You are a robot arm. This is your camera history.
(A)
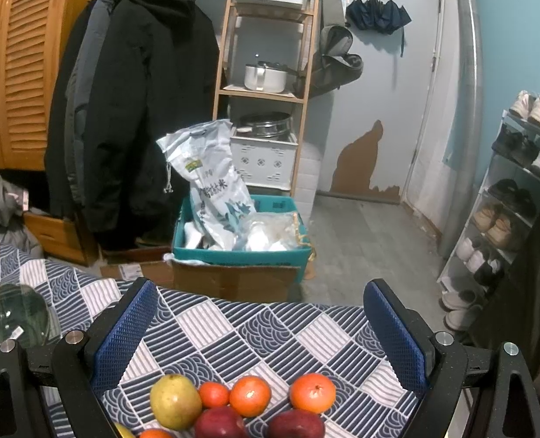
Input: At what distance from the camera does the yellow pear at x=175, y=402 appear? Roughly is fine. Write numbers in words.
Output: twenty-six centimetres
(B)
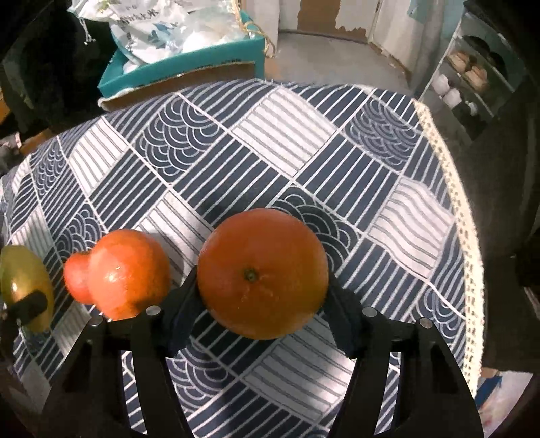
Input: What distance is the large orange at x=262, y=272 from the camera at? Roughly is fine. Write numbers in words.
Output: eight centimetres
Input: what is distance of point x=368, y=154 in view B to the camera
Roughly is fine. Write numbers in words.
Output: seventeen centimetres
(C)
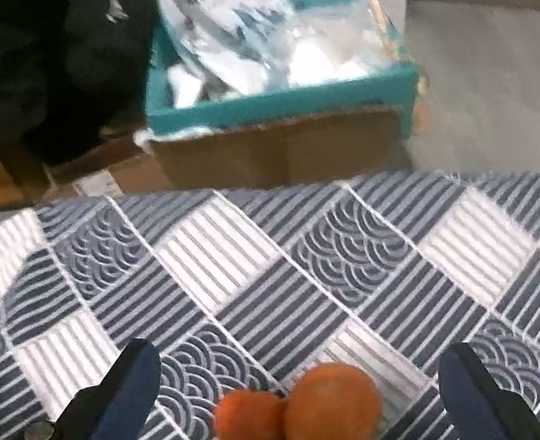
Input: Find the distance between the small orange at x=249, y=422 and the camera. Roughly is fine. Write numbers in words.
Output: twenty-three centimetres
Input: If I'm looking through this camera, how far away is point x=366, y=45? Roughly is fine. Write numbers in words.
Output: fifty centimetres
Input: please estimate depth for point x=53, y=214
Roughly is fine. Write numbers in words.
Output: thirty-seven centimetres
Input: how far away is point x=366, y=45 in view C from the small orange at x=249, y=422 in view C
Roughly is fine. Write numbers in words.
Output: forty-six centimetres
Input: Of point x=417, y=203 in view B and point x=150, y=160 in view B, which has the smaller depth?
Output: point x=417, y=203 in view B
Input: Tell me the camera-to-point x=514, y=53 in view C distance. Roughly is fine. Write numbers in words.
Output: one hundred fifteen centimetres
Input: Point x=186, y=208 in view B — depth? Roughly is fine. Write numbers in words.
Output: sixteen centimetres
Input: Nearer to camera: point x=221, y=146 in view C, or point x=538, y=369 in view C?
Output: point x=538, y=369 in view C
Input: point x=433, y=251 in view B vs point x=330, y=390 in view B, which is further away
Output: point x=433, y=251 in view B
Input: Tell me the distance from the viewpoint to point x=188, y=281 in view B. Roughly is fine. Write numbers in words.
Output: nine centimetres
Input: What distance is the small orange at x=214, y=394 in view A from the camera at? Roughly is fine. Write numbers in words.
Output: thirty centimetres
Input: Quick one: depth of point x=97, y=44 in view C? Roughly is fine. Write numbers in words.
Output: fifty-nine centimetres
